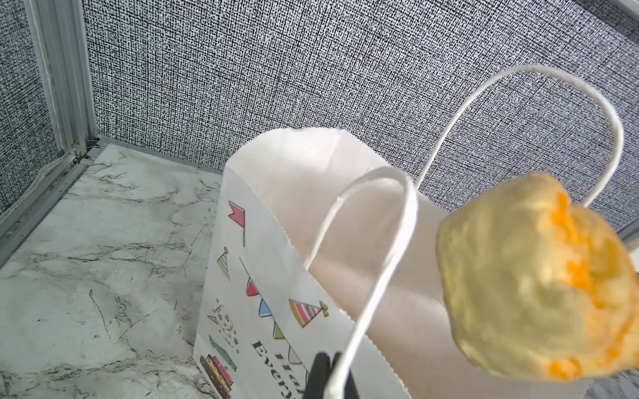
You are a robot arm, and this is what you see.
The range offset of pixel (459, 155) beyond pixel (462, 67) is 98 mm.
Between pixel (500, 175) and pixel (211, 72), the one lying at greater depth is pixel (500, 175).
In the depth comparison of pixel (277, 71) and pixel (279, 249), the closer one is pixel (279, 249).
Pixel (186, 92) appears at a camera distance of 452 mm.
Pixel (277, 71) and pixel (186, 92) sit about 145 mm from each other.
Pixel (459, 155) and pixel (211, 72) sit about 442 mm from each other.
